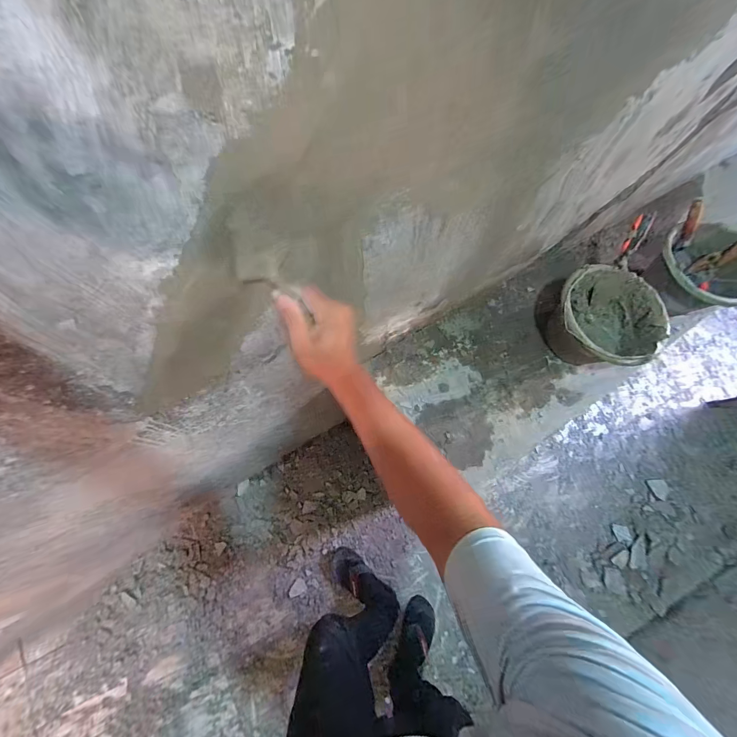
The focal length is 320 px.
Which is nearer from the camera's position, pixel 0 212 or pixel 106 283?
pixel 0 212

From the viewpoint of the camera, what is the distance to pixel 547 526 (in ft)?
4.139

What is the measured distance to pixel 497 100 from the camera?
370 mm

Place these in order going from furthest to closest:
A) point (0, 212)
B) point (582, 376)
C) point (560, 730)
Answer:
point (582, 376) > point (0, 212) > point (560, 730)

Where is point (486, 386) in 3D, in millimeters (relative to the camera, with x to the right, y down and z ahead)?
(314, 49, 852)

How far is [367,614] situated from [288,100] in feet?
4.601

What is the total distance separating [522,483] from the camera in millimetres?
1314

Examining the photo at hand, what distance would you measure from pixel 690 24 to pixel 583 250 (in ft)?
2.120

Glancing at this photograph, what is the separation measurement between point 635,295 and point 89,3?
102.8cm

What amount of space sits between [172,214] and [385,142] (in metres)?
0.220

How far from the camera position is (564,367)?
0.904 metres

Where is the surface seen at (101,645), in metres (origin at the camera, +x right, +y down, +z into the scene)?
(-0.935, 0.973, 1.121)

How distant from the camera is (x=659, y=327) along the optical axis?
2.516 feet

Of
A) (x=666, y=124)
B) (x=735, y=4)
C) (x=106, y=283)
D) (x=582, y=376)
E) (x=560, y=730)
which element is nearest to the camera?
(x=560, y=730)

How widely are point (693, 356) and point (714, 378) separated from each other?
13.5 centimetres

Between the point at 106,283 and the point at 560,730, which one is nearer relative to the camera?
the point at 560,730

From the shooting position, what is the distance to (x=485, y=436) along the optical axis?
2.642ft

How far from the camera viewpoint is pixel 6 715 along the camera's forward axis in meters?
1.049

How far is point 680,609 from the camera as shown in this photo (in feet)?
3.737

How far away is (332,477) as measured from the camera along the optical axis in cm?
127.1

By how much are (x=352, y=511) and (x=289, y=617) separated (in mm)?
423

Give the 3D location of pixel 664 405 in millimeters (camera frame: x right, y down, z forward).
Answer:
(1328, 167, 1436)

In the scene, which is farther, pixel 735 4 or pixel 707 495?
pixel 707 495
